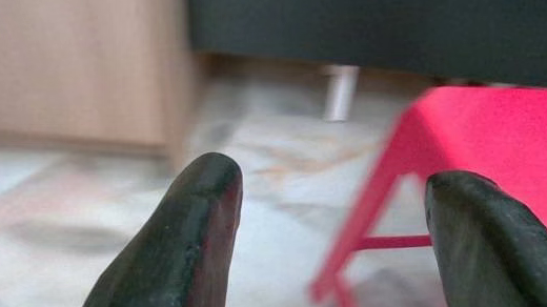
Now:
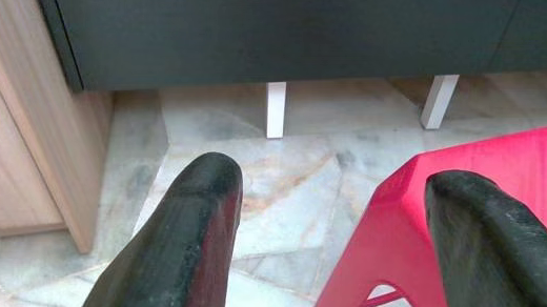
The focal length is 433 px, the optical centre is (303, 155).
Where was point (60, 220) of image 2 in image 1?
[163, 143]
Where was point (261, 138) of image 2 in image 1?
[323, 119]
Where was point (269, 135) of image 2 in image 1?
[331, 118]
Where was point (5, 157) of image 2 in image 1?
[140, 83]
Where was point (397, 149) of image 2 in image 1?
hidden
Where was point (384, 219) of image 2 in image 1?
[403, 125]
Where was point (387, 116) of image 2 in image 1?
hidden
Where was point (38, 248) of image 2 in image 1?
[140, 167]
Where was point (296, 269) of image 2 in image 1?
[336, 220]
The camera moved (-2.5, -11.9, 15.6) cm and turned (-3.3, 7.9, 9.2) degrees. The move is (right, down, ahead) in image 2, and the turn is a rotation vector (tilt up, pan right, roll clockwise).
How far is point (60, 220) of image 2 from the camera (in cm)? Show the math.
Match in image 1: (163, 143)
Lens distortion: small
Corrected for the turn = (163, 143) rotated by (3.3, -7.9, -9.2) degrees = (91, 146)
Disparity in y = 146 − 220 = -74 px
Pixels from centre = 146 − 155 = -9 px
Depth = (focal length × move down − pixels from centre × move ahead) / disparity = (433 × (-11.9) − (-9) × 15.6) / (-74) = (-5152.7 − (-140.4)) / (-74) = -5012.3 / (-74) = 67.7 cm
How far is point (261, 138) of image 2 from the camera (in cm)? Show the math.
Match in image 1: (323, 119)
Lens distortion: small
Corrected for the turn = (323, 119) rotated by (3.3, -7.9, -9.2) degrees = (255, 96)
Disparity in y = 96 − 138 = -42 px
Pixels from centre = 96 − 155 = -59 px
Depth = (focal length × move down − pixels from centre × move ahead) / disparity = (433 × (-11.9) − (-59) × 15.6) / (-42) = (-5152.7 − (-920.4)) / (-42) = -4232.3 / (-42) = 100.8 cm
